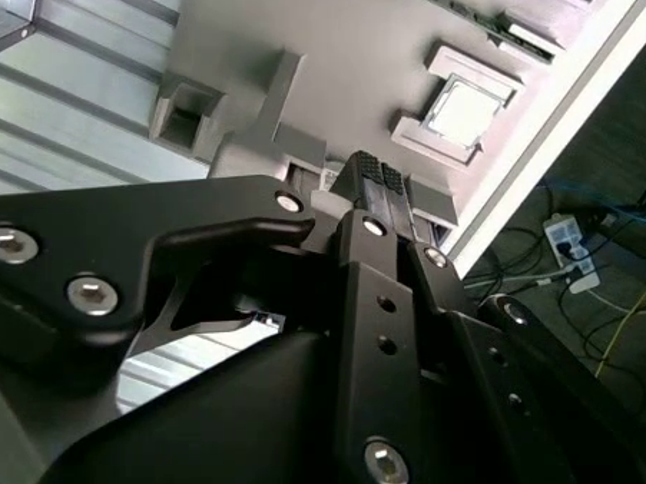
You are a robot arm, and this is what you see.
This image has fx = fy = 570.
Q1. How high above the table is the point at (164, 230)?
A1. Around 267 mm

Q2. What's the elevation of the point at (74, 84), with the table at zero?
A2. Around 0 mm

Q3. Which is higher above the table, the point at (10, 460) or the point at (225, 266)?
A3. The point at (10, 460)

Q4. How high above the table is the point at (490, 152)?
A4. Around 0 mm

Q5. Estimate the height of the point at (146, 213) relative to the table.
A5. Around 264 mm

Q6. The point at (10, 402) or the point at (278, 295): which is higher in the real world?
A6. The point at (10, 402)

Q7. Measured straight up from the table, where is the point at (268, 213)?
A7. Around 248 mm

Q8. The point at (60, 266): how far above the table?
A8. Around 284 mm

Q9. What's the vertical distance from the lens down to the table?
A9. Around 340 mm

